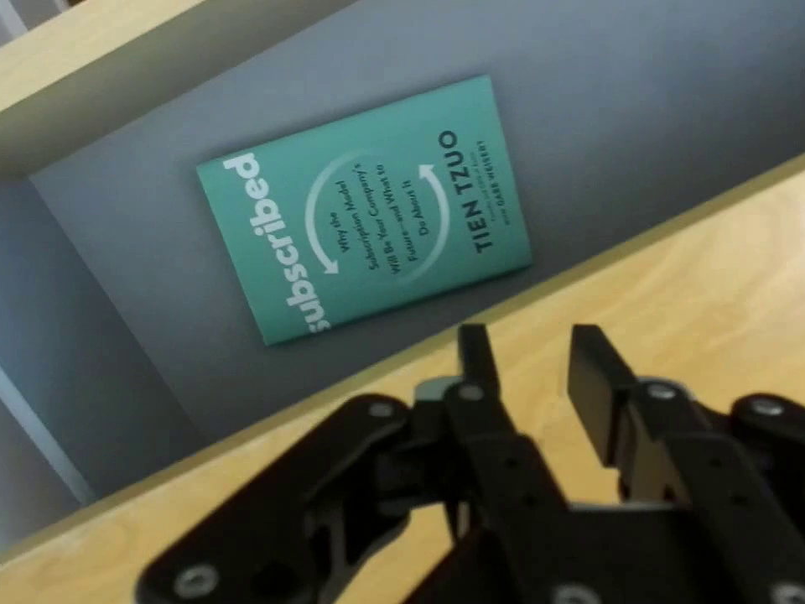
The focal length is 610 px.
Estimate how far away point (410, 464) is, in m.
0.119
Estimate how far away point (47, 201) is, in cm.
45.2
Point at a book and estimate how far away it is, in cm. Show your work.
Location: (365, 210)
Opposite edges: (341, 119), (400, 306)
Size in pixels = sqrt((400 - 341)^2 + (306 - 119)^2) = 196 px
Physical size ≈ 14.4 cm
Distance = focal length * physical size / size in pixels = 610 * 14.4 / 196 = 44.8 cm
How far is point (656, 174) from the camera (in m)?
0.471
